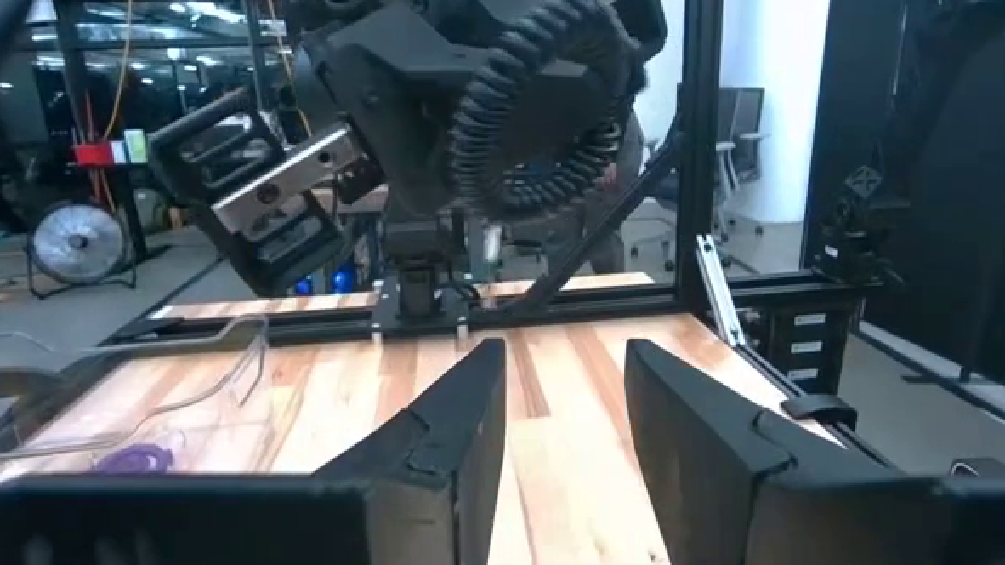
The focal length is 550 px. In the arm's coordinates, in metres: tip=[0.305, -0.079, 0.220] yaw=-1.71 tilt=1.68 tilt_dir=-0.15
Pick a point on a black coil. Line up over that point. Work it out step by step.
Black coil: at (570, 29)
Spot straight below the gripper: below the image
Gap right in the image: about 0.005 m
Gap up in the image: about 0.015 m
Image right, in the arm's axes = (cos(yaw), sin(yaw)) = (cos(-1.71), sin(-1.71)) = (-0.139, -0.990)
Image up, in the arm's axes = (-sin(yaw), cos(yaw)) = (0.990, -0.139)
Move = gap right * image right + gap up * image up = 0.005 * (-0.139, -0.990) + 0.015 * (0.990, -0.139) = (0.014, -0.007) m
Target = tip + move = (0.305, -0.079) + (0.014, -0.007) = (0.319, -0.086) m
Length of the move = sqrt(0.014^2 + (-0.007)^2) = 0.016 m
Already lined up (within 0.02 m)? 0.016 < 0.02, so yes
